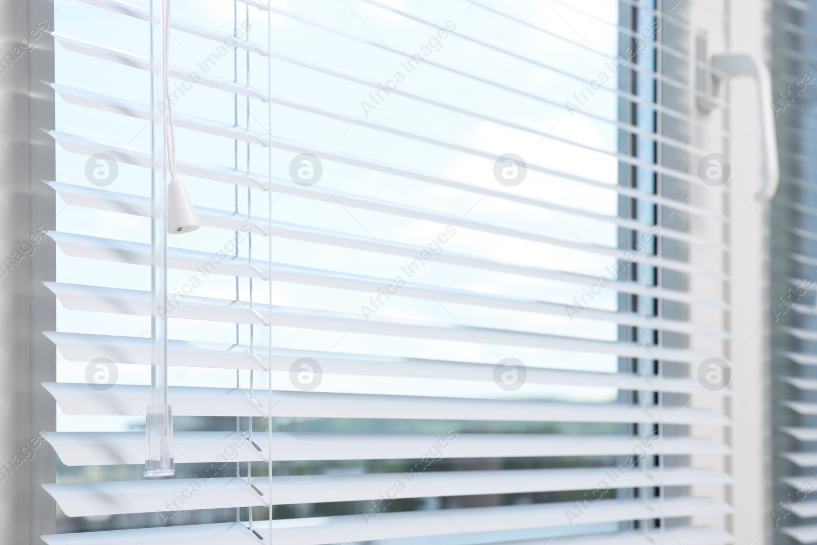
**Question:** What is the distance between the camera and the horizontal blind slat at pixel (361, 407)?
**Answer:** 73.2 centimeters

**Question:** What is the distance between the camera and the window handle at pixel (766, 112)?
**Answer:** 98.3 centimeters

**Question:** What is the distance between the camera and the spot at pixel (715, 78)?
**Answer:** 101.7 centimeters

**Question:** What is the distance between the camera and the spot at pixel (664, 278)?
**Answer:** 98.9 centimeters

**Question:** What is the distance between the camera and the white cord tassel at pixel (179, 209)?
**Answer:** 61.8 centimeters

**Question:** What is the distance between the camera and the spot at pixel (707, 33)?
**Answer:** 100.9 centimeters

